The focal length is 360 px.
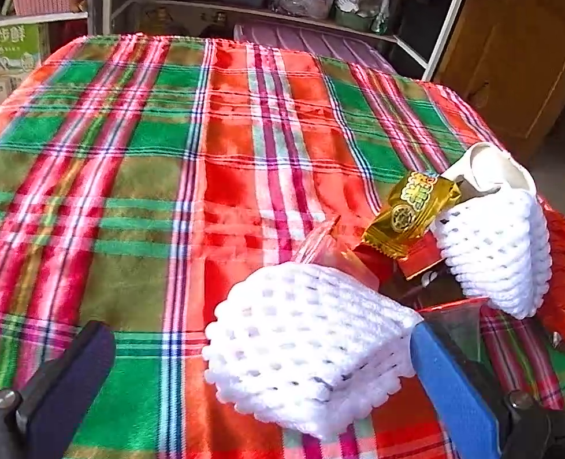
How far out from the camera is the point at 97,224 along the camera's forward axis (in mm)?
181

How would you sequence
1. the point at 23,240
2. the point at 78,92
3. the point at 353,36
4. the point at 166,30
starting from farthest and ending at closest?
the point at 353,36, the point at 166,30, the point at 78,92, the point at 23,240

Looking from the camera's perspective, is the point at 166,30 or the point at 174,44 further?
the point at 166,30

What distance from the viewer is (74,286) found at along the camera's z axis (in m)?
0.15

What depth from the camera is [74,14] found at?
689mm

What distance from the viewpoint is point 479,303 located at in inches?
6.09

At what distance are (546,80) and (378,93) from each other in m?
1.37

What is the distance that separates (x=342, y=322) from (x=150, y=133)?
8.16 inches

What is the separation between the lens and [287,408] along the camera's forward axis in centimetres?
10.9

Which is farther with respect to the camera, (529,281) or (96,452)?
(529,281)

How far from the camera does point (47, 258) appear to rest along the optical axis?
0.16 meters

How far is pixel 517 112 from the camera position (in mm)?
1263

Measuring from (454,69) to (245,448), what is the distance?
1361 millimetres

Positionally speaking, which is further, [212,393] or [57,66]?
[57,66]

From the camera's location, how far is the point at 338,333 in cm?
11.6

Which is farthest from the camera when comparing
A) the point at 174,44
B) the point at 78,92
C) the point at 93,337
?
the point at 174,44

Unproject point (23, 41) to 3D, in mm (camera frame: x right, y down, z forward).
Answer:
(-765, -560, 738)

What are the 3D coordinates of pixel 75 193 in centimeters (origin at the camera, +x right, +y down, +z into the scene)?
(-12.7, -2.2, 19.2)

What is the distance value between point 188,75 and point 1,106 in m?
0.19

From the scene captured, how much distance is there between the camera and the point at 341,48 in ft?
3.60

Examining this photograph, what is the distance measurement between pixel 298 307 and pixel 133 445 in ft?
0.29

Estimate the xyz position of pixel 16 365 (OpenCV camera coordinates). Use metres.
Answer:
(-0.119, 0.063, 0.119)

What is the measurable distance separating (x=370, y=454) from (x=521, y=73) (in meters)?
1.55
